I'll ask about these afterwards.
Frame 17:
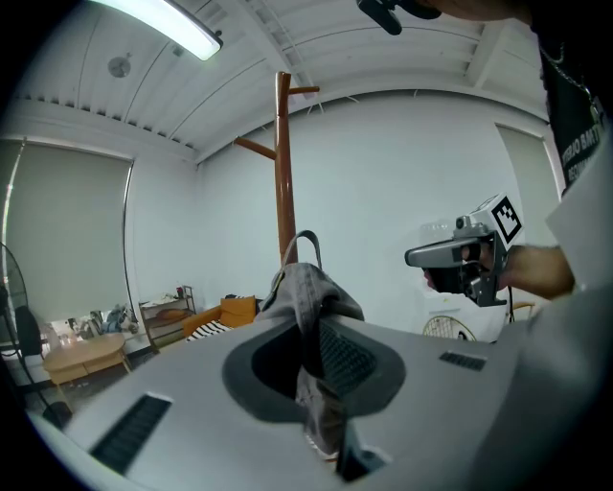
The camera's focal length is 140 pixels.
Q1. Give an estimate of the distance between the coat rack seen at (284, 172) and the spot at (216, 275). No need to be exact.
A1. 2.0 m

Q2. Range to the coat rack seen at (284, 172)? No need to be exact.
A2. 0.3 m

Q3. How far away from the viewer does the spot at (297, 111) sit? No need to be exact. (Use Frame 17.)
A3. 1.3 m

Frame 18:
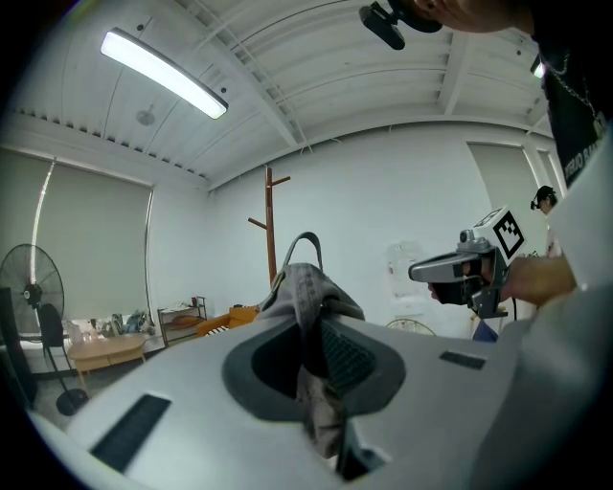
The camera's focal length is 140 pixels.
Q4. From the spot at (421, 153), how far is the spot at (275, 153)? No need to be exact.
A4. 1.8 m

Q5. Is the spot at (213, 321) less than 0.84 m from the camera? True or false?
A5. false

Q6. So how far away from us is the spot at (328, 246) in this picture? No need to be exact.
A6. 1.6 m

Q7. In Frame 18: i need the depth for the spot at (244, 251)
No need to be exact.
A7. 2.0 m

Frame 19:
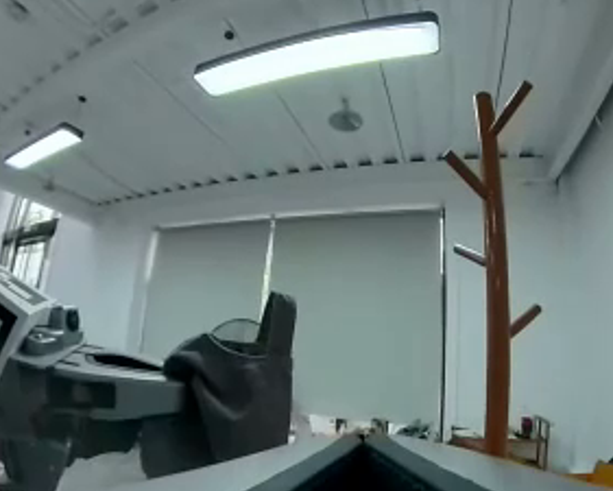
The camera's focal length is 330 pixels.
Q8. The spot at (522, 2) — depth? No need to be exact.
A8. 1.2 m

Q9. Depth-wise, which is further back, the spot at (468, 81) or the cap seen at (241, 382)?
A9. the spot at (468, 81)

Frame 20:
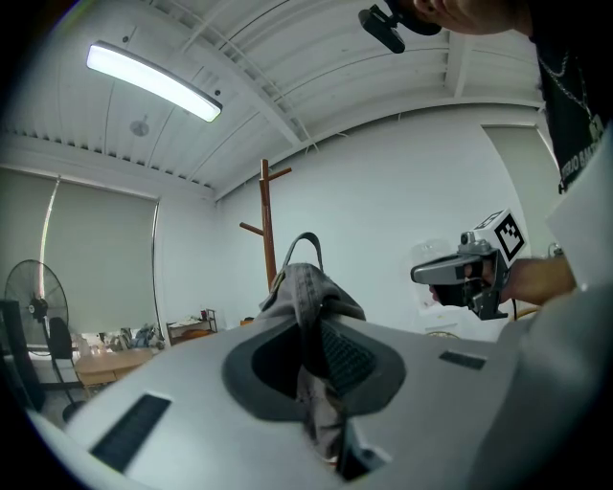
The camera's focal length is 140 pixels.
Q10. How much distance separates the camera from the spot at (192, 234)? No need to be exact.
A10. 2.0 m

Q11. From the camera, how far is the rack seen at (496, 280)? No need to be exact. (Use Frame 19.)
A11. 0.4 m

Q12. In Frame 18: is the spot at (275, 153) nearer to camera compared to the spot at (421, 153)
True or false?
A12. false

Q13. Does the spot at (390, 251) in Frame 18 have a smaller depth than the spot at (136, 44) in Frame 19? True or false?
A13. true

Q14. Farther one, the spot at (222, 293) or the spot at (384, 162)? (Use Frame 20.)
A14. the spot at (222, 293)

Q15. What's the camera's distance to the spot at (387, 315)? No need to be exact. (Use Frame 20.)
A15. 1.1 m

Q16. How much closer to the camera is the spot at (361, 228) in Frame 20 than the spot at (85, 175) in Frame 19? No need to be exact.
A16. 2.3 m

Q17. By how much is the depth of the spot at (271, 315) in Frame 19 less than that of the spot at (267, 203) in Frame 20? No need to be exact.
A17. 0.2 m

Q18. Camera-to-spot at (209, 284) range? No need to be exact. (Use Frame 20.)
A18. 2.1 m

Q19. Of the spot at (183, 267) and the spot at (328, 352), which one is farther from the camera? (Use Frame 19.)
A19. the spot at (183, 267)

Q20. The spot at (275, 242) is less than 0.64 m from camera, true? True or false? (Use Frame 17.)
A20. false

